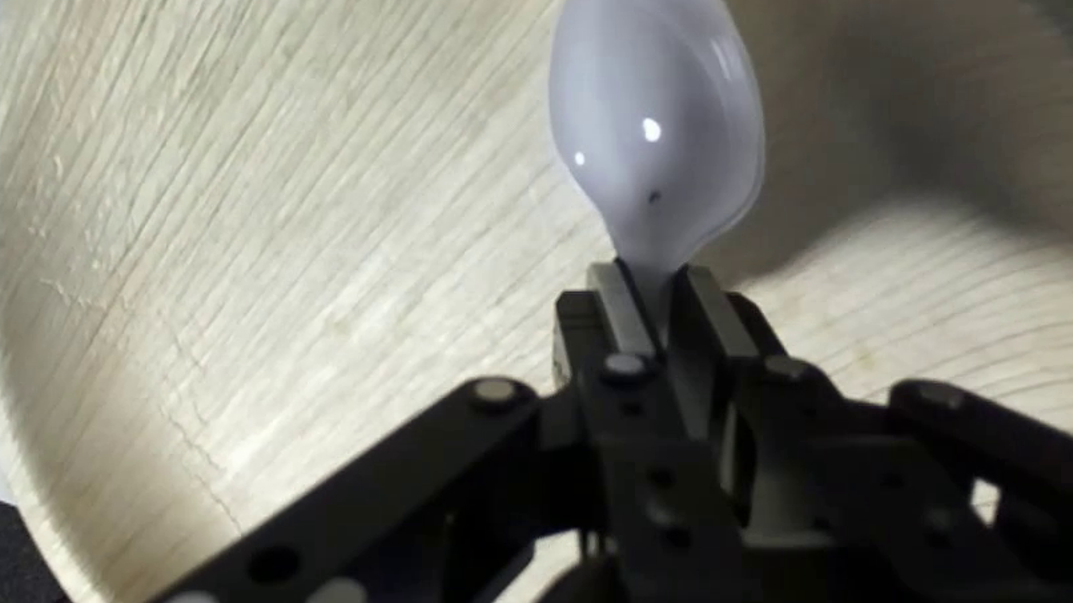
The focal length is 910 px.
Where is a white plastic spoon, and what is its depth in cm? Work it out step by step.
Pixel: (656, 89)
Edge pixels: (564, 162), (747, 53)
Apparent size = √((747 - 564)² + (162 - 53)²) = 213 px
True size ≈ 3.8 cm
Distance from the camera = focal length × true size / apparent size = 910 × 3.8 / 213 = 16.2 cm
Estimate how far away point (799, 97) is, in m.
0.164
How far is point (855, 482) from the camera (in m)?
0.095
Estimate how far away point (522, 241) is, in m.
0.190
